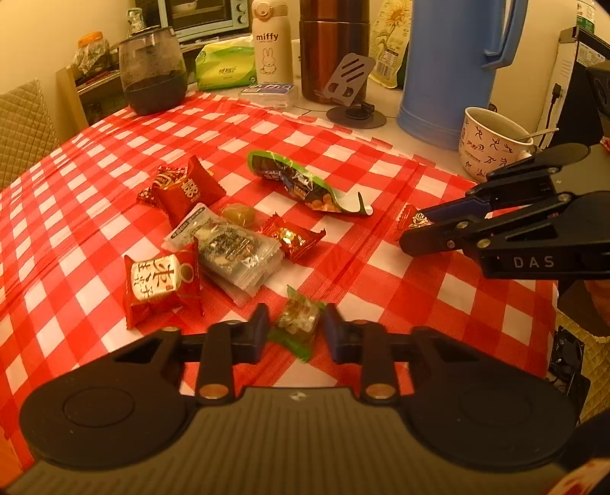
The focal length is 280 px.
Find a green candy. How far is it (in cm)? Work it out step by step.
Pixel: (299, 320)
Edges: (289, 349), (307, 297)
Size in pixels = sqrt((307 - 289)^2 + (349 - 297)^2) = 55 px
Real size: about 3.3 cm
Distance from the camera = focal length * real size / size in pixels = 280 * 3.3 / 55 = 16.8 cm
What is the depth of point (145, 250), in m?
0.21
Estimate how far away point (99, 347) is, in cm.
15.3
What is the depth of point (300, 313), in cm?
15.8
